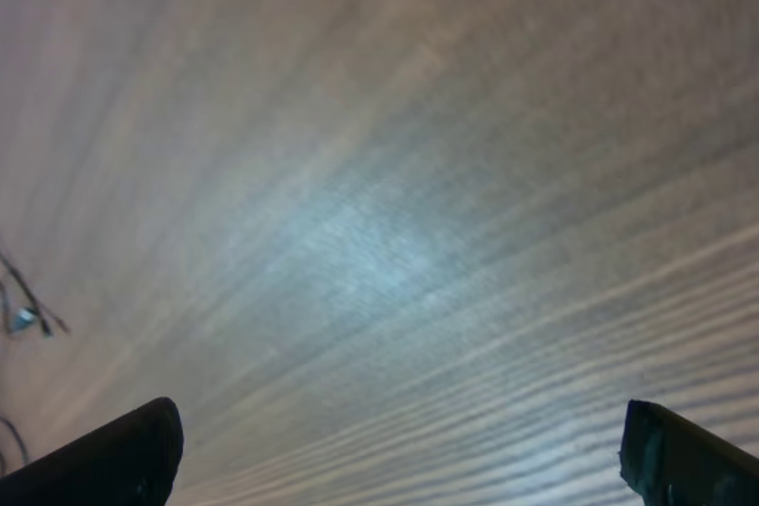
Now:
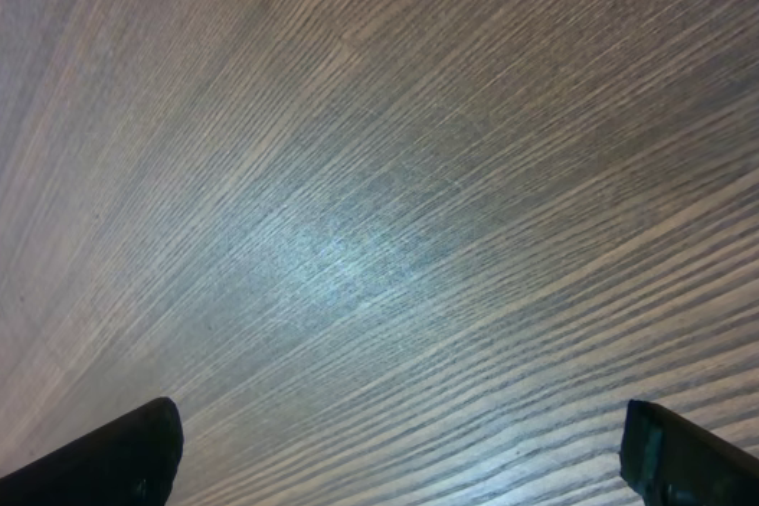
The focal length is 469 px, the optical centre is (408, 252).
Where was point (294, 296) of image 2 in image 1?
[362, 284]
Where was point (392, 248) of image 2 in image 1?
[463, 243]
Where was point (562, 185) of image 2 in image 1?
[640, 190]
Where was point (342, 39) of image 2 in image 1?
[427, 43]
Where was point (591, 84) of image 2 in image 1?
[676, 93]
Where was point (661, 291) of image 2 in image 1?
[736, 298]
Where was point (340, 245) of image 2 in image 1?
[411, 238]
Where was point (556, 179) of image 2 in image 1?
[634, 184]
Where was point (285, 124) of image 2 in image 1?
[365, 121]
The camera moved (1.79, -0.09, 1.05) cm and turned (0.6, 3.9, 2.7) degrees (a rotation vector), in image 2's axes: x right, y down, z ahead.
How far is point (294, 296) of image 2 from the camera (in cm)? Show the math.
Match in image 1: (362, 284)
Lens distortion: small
With the camera's turn undone = (362, 284) rotated by (-0.6, -3.9, -2.7) degrees = (331, 292)
Disparity in x = 331 − 294 = 37 px
Pixels from centre = 331 − 408 = -77 px
Depth = (focal length × move right − pixels from centre × move ahead) ÷ disparity = (469 × 1.79 − (-77) × 1.05) ÷ 37 = (839.51 − (-80.85)) ÷ 37 = 920.36 ÷ 37 = 24.9 cm
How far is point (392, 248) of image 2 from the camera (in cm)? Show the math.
Match in image 1: (463, 243)
Lens distortion: small
With the camera's turn undone = (463, 243) rotated by (-0.6, -3.9, -2.7) degrees = (430, 246)
Disparity in x = 430 − 392 = 38 px
Pixels from centre = 430 − 408 = 22 px
Depth = (focal length × move right − pixels from centre × move ahead) ÷ disparity = (469 × 1.79 − 22 × 1.05) ÷ 38 = (839.51 − 23.1) ÷ 38 = 816.41 ÷ 38 = 21.5 cm
